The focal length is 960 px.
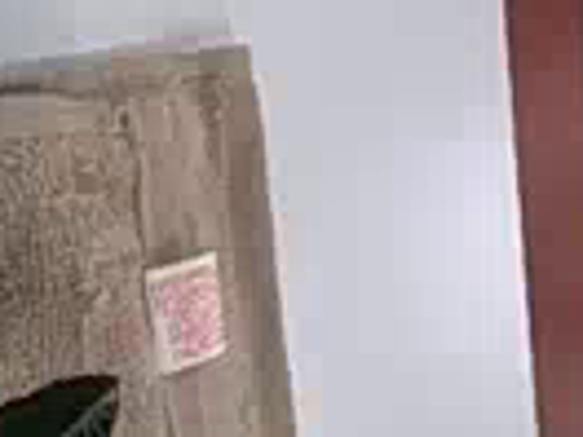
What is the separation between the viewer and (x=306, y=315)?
1.065 ft

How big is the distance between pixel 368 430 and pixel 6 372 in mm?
166

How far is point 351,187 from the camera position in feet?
1.12

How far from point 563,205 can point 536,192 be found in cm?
20.8

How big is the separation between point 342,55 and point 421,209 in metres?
0.08

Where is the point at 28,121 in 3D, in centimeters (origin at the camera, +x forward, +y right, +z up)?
(22.1, -5.5, 2.1)

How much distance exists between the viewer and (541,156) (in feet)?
8.83

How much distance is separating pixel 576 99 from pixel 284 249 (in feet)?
8.98

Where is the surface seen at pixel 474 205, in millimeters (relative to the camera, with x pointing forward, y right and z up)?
(410, 80, 6)

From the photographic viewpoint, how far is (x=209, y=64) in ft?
0.86

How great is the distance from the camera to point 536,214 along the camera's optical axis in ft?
8.84

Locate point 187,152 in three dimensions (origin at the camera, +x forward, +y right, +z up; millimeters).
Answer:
(256, -25, 17)

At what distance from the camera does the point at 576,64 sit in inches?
112.80

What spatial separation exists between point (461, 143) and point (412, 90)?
4.3 centimetres

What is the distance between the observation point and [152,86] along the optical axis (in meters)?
0.25

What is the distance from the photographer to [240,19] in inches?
11.55

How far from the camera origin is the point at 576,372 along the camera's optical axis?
2973 millimetres
